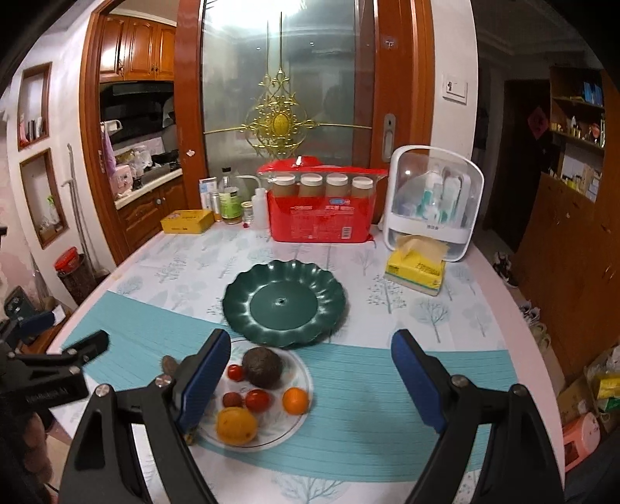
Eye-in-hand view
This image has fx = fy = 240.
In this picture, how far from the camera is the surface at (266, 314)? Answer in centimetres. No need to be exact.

44cm.

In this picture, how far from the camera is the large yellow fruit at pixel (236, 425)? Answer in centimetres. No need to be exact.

23cm.

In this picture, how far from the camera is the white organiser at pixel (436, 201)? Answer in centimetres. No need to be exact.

58cm.

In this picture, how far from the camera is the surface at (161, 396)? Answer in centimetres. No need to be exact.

6cm.

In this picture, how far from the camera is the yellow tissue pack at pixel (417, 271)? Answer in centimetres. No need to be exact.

48cm.

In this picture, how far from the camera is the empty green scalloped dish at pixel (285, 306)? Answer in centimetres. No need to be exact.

45cm.

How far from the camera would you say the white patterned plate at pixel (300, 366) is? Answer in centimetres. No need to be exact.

35cm.

